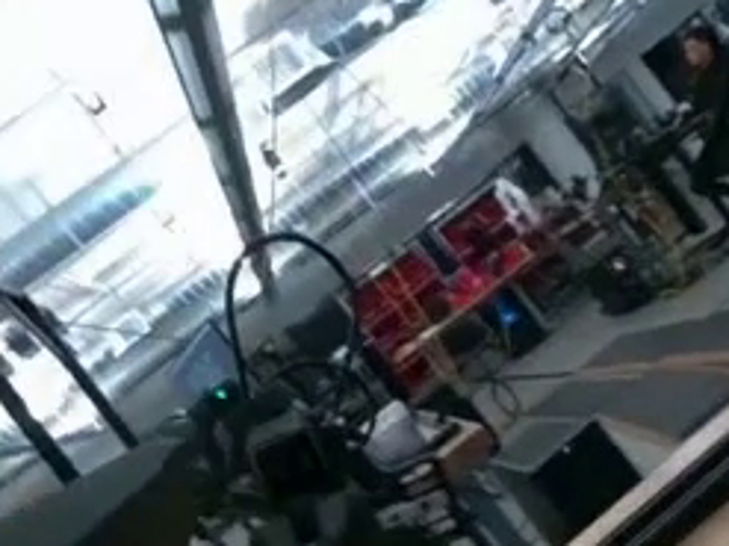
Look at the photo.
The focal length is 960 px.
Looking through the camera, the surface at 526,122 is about 5.49 metres away.
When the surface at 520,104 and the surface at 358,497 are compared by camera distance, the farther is the surface at 520,104.
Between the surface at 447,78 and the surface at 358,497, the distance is 4.92 metres.
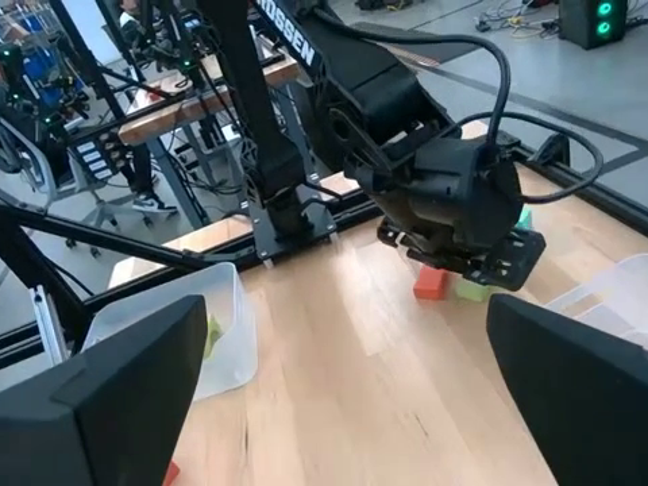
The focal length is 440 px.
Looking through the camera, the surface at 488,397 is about 0.39 metres away.
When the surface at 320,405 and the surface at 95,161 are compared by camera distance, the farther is the surface at 95,161.
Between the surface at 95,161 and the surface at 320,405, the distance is 1.78 metres.
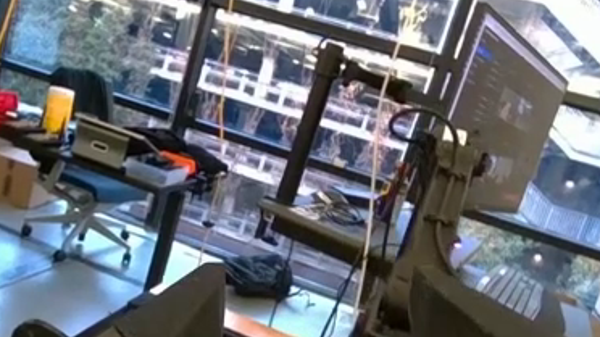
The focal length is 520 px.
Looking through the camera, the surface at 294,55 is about 3.53 metres away.
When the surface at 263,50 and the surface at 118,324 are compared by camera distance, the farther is the surface at 263,50.
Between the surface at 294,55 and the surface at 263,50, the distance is 0.21 metres.
